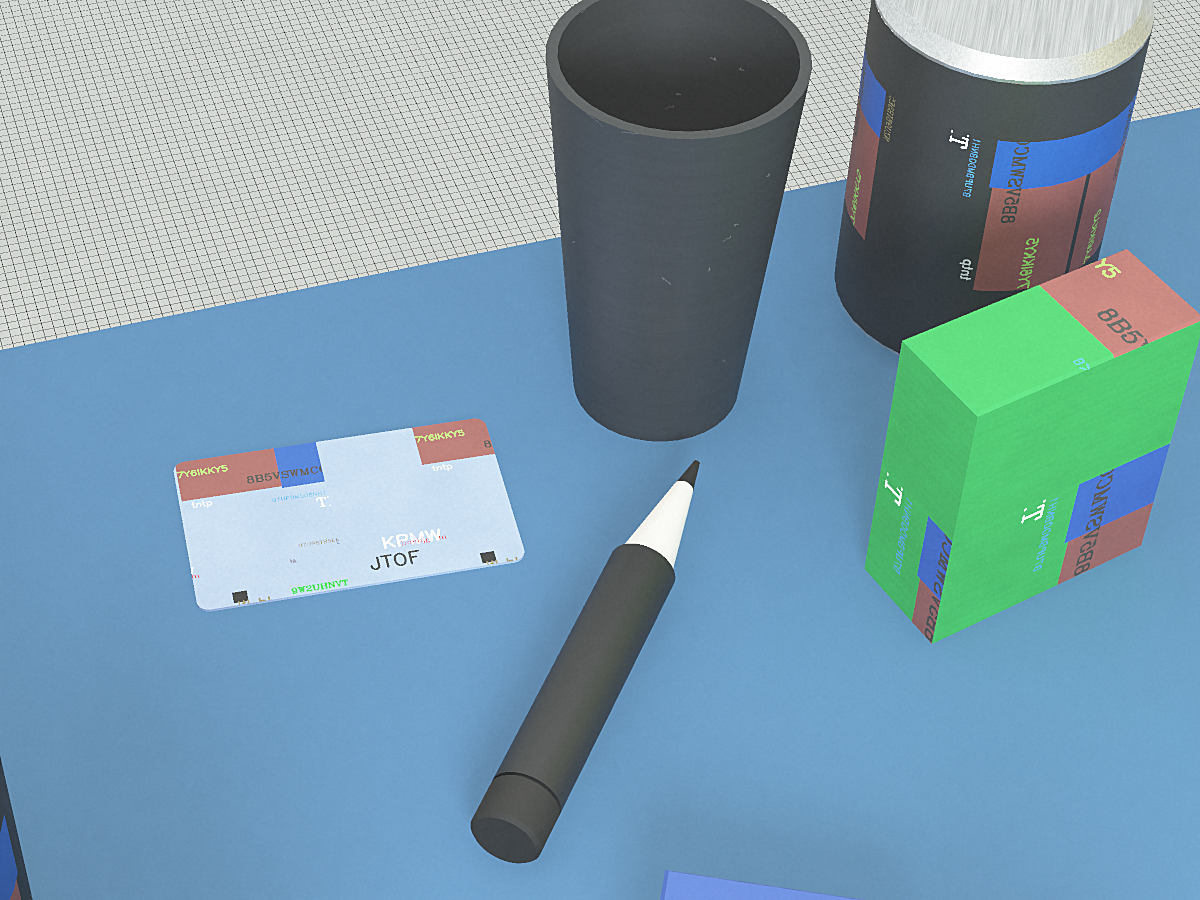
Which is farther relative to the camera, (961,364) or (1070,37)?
(1070,37)

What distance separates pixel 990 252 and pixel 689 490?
10.5cm

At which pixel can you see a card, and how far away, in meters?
(344,514), 0.654 meters

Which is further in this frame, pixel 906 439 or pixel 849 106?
pixel 849 106

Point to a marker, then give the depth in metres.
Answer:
(583, 685), 0.595 metres

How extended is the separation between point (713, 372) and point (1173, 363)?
4.91 inches

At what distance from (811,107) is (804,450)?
1.438m

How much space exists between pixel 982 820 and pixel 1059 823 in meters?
0.019

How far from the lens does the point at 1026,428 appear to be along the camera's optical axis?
58.7 centimetres

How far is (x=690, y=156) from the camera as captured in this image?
0.596 metres

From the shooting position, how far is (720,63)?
0.648m

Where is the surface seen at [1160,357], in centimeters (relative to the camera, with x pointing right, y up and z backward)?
(13.6, 2.2, -59.9)

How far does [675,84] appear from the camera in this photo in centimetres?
65.5

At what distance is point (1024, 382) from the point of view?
579 mm

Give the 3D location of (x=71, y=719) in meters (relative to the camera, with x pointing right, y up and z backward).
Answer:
(-0.130, -0.066, -0.604)

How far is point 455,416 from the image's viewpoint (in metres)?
0.683

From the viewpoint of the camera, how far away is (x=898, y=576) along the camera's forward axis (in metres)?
0.632

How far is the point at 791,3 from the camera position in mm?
2187

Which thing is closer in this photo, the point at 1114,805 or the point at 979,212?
the point at 1114,805
